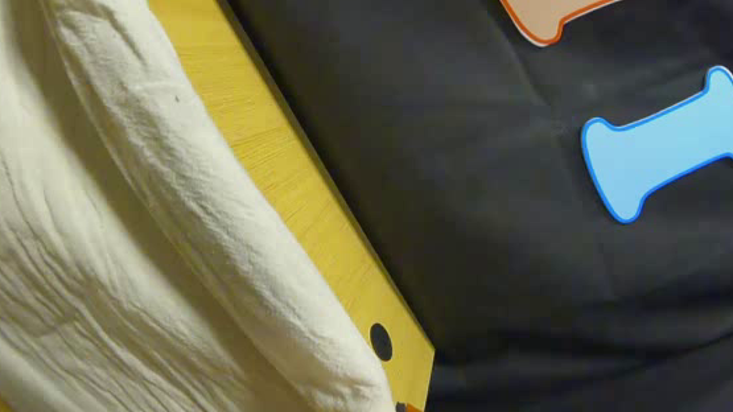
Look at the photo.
Input: Estimate the distance from the camera to the spot at pixel 631,272.
(A) 0.315 m
(B) 0.543 m
Output: B
Input: Which lies at the greater depth: the spot at pixel 536,392 or the spot at pixel 493,259?
(A) the spot at pixel 536,392
(B) the spot at pixel 493,259
Output: A
Input: how far apart the spot at pixel 569,210 and the spot at pixel 493,259
(A) 0.610 m
(B) 0.134 m
(C) 1.298 m
(D) 0.286 m
Output: B
Input: i need the depth for the spot at pixel 258,155
(A) 0.475 m
(B) 0.232 m
(C) 0.332 m
(D) 0.678 m
Output: A
Input: How far is the spot at pixel 433,106 from me, looking through this camera?
(A) 1.341 m
(B) 0.494 m
(C) 0.814 m
Output: B
Input: Determine the distance from the spot at pixel 631,272 to the spot at pixel 255,78.
(A) 2.333 m
(B) 1.212 m
(C) 0.630 m
Output: C
Input: Depth reading at the spot at pixel 569,210?
(A) 0.322 m
(B) 0.202 m
(C) 0.516 m
(D) 0.825 m
Output: C
